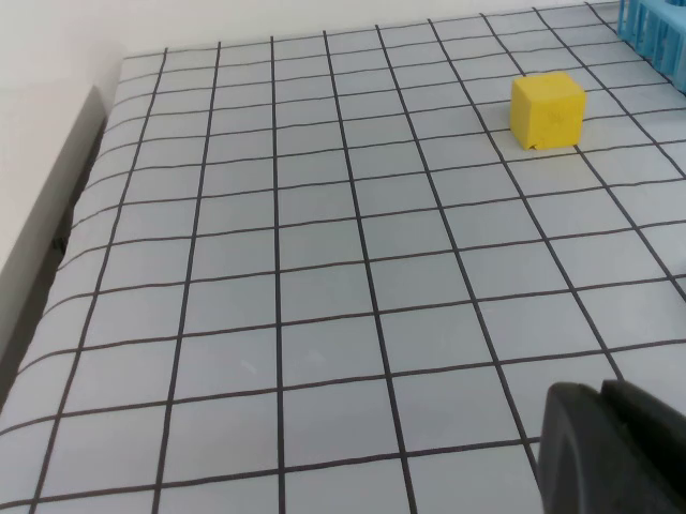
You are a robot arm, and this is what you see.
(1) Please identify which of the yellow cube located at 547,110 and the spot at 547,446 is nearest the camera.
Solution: spot at 547,446
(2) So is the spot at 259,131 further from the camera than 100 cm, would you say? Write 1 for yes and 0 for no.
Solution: 0
